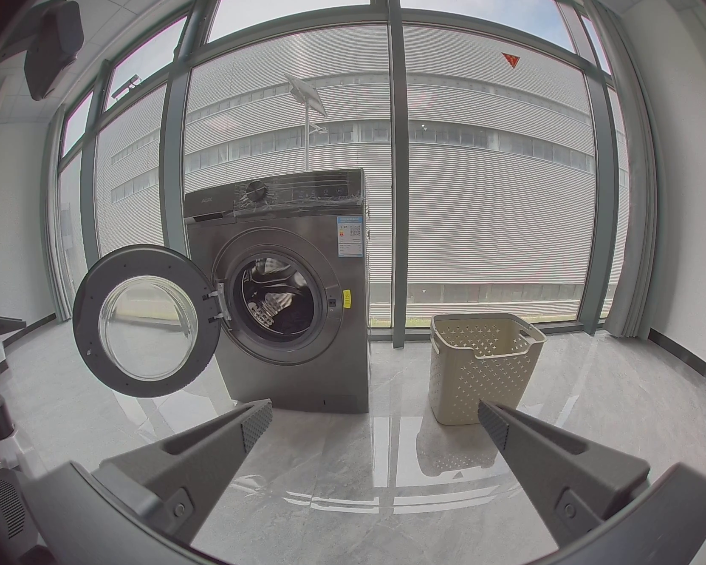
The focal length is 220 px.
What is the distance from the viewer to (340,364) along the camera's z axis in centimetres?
69.4

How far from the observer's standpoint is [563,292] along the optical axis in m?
1.163

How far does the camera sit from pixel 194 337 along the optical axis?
1.962 feet

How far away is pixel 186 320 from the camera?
0.572 m

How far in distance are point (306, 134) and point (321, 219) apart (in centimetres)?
87.3

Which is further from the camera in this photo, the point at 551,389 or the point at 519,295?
the point at 519,295

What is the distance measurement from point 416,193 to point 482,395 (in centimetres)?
98.3

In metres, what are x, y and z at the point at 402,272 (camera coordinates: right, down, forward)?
(0.252, -0.052, 1.119)

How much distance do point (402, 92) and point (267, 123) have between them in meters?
0.787

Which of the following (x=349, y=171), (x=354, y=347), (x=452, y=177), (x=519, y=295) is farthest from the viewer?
(x=519, y=295)

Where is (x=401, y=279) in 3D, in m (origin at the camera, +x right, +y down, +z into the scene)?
(0.252, -0.019, 1.128)

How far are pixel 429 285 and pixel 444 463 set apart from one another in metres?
0.926

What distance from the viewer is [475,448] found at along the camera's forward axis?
1.801 feet

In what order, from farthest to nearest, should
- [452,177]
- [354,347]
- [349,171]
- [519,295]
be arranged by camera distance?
1. [519,295]
2. [452,177]
3. [354,347]
4. [349,171]

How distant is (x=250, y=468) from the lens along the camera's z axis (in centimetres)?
52.9

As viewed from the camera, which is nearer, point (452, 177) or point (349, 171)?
point (349, 171)

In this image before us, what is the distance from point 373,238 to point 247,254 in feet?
2.432

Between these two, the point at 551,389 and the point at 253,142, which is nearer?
the point at 551,389

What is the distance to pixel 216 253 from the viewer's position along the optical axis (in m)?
0.639

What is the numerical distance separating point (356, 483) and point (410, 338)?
885mm

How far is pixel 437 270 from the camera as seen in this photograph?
1209 millimetres

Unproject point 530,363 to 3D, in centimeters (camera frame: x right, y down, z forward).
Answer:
(58.2, 26.4, 56.7)

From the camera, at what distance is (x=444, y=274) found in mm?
1213
